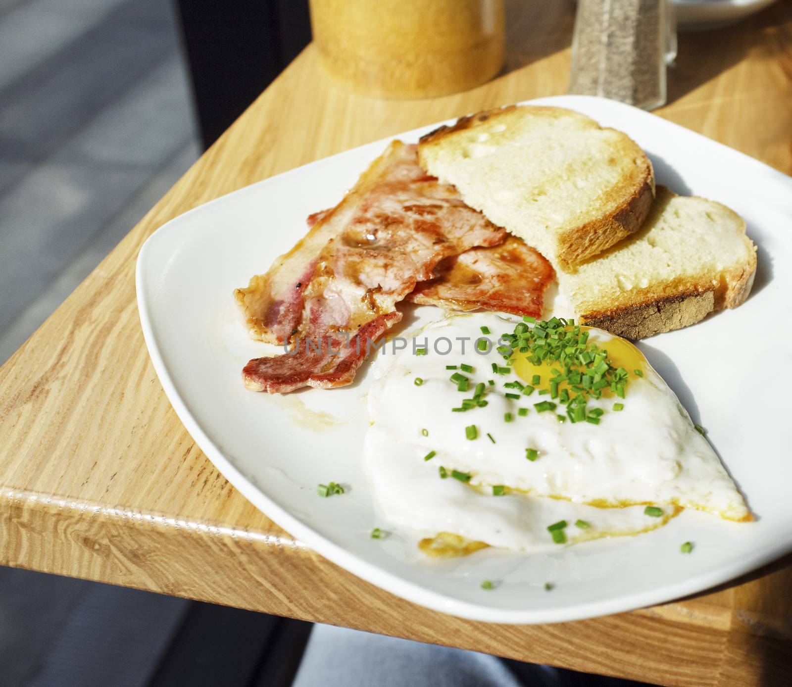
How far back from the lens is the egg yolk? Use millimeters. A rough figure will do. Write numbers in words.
three hundred fifty-two millimetres
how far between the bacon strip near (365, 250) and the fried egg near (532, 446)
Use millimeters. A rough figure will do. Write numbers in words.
one hundred thirteen millimetres
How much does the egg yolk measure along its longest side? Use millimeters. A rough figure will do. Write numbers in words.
forty-two millimetres
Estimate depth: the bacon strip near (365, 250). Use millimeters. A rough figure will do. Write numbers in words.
four hundred millimetres
